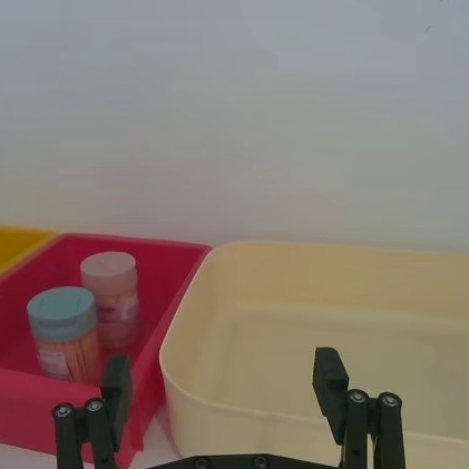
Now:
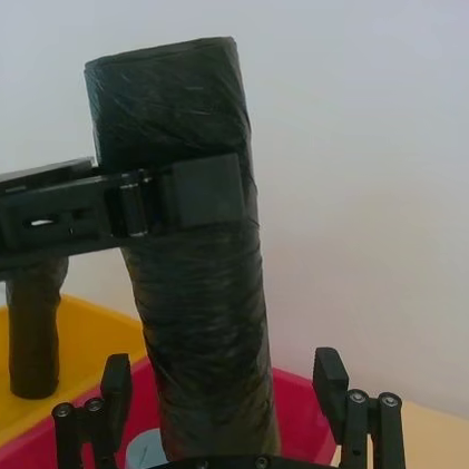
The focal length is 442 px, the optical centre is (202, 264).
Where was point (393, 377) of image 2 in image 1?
[247, 227]
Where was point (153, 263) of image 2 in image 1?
moved
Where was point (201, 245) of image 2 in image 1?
moved
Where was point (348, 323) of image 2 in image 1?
[204, 192]
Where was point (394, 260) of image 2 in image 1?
[229, 130]
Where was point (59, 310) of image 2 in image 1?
out of view
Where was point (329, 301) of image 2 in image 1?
[185, 176]
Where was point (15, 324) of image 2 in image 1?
out of view
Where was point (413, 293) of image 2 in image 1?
[248, 155]
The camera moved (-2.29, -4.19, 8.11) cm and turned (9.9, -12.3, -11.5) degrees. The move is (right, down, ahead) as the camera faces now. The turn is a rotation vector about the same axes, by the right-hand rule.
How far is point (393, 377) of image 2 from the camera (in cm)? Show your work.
In image 1: (247, 227)
Lens distortion: small
With the camera's turn undone = (247, 227) rotated by (-9.9, 12.3, 11.5) degrees = (345, 324)
Parallax in y = 324 − 377 = -53 px
Pixels from centre = 324 − 264 = 60 px
Depth = (focal length × move down − pixels from centre × move ahead) ÷ parallax = (442 × (-4.19) − 60 × 8.11) ÷ (-53) = (-1851.98 − 486.6) ÷ (-53) = -2338.58 ÷ (-53) = 44.1 cm
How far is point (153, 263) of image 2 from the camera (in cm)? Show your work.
In image 1: it moved, so can't triangulate
Estimated depth ≈ 13.0 cm
